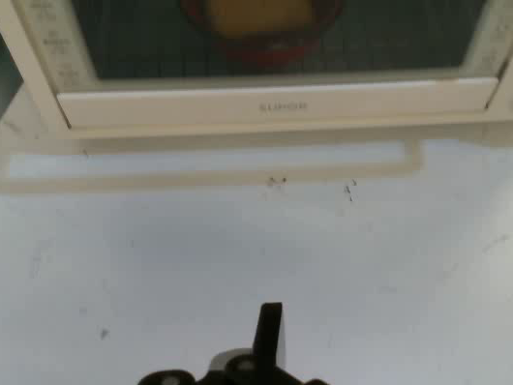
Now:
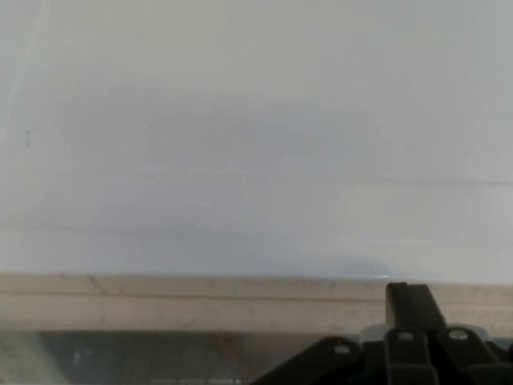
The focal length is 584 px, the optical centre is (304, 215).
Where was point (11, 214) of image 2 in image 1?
out of view
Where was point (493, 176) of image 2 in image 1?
out of view
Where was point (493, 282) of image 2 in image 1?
out of view
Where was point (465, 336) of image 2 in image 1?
on the gripper
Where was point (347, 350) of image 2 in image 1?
on the gripper
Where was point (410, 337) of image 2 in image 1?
on the gripper
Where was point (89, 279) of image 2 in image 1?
out of view
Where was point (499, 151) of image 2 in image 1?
out of view
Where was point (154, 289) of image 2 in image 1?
out of view
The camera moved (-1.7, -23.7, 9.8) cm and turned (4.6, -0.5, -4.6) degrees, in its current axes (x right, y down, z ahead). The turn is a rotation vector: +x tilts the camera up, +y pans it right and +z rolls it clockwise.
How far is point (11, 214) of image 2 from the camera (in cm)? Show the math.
Same point in image 1: out of view, so can't triangulate
Depth ≈ 25.2 cm
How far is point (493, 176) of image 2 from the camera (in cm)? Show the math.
Same point in image 1: out of view, so can't triangulate
Depth ≈ 28.7 cm
